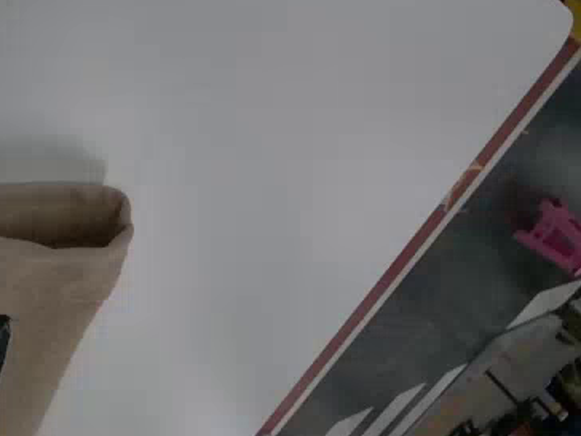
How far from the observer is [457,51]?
0.464 meters

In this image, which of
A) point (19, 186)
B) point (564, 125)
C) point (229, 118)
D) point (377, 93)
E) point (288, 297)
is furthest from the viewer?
point (564, 125)

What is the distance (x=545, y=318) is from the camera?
7.726m

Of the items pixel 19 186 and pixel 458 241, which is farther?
pixel 458 241

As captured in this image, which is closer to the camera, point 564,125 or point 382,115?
point 382,115

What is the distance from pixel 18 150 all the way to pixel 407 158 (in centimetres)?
33.8

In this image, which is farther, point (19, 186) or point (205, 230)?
point (205, 230)

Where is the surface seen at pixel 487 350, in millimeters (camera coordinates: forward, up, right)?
(6754, -1358, 2036)

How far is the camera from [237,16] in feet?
1.015

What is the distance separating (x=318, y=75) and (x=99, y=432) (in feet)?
1.187

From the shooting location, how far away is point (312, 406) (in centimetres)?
413.1

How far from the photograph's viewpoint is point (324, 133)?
1.422 ft

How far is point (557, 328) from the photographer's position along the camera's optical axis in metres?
8.354

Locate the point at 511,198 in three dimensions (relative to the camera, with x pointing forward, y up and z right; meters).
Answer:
(3.751, 0.119, 1.297)

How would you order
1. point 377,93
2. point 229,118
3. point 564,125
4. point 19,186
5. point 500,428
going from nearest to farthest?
point 19,186 → point 229,118 → point 377,93 → point 564,125 → point 500,428

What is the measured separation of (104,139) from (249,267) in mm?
214

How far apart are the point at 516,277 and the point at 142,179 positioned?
17.638ft

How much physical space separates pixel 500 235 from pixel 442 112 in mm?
3843

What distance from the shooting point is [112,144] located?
32.0cm

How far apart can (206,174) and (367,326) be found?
3.425 metres

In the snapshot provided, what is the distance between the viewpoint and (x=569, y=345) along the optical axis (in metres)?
9.267

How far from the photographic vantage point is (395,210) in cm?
59.4

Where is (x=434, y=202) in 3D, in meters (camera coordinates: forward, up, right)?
(0.639, 0.017, 0.145)
